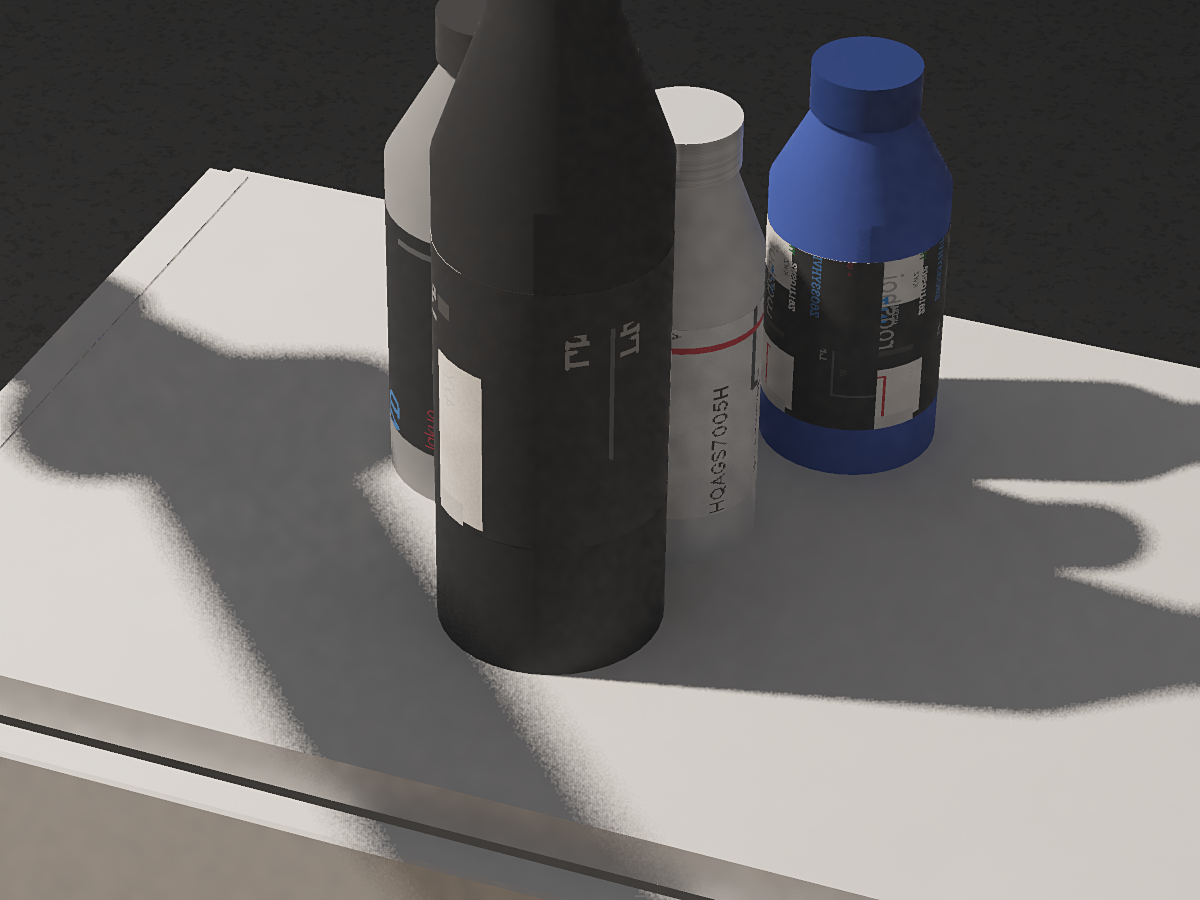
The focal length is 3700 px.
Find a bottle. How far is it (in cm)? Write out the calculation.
Location: (856, 267)
Edges: (844, 474), (869, 37)
Apparent span = √((869 − 844)² + (474 − 37)²) = 438 px
True span ≈ 12.3 cm
Depth = focal length × true span / apparent span = 3700 × 12.3 / 438 = 103.9 cm
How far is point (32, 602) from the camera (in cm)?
97.4
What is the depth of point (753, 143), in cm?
342.3
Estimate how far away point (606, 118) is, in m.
0.871
